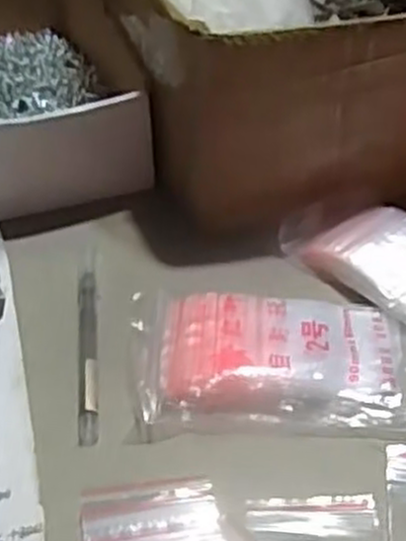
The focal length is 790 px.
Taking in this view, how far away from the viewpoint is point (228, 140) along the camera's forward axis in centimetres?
46.1

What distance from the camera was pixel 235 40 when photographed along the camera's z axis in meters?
0.429

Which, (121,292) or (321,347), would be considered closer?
(321,347)

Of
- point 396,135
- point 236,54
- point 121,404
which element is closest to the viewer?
point 121,404

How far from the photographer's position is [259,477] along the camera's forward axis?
359 millimetres

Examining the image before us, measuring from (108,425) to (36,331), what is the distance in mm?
75

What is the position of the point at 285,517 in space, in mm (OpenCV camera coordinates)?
(37, 111, 342)

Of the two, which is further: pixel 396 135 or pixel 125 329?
pixel 396 135

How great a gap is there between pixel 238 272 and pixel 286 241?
0.129 ft

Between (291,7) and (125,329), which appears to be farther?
(291,7)

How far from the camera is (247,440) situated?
0.376m

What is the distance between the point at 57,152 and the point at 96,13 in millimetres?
182

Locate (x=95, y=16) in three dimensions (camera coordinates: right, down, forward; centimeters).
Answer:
(-7.7, -18.1, 62.5)

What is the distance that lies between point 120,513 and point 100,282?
15.4 cm

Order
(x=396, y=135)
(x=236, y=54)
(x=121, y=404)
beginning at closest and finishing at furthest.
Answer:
(x=121, y=404)
(x=236, y=54)
(x=396, y=135)

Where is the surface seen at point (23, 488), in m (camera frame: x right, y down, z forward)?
(-0.082, 0.099, 0.356)

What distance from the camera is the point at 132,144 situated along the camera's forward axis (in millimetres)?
511

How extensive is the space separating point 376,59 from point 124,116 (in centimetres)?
15.2

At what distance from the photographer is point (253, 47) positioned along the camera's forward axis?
1.419 feet

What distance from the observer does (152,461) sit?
1.212ft

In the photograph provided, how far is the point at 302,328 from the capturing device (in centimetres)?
41.1

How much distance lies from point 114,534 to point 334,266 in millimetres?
206

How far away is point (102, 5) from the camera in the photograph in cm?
60.6
